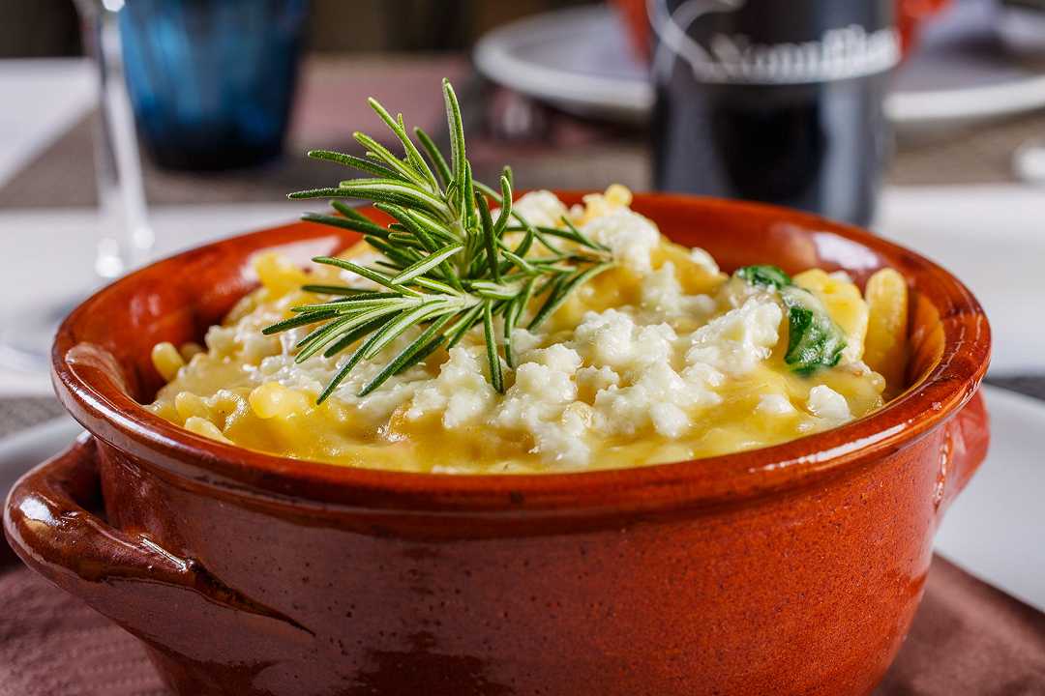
How far away does the bowl handle at x=964, y=448 sit from the point where this was shot?
0.334 m
In this picture, how far from the camera is the point at x=875, y=252?
0.366 m
Compared with the point at x=537, y=286, is the bowl rim farther from the camera? True or false?
False
Could you figure out which of the point at x=321, y=496 and the green spinach leaf is farther away?
The green spinach leaf
Looking at this photo, what's the depth of the point at x=399, y=558?
0.280 m
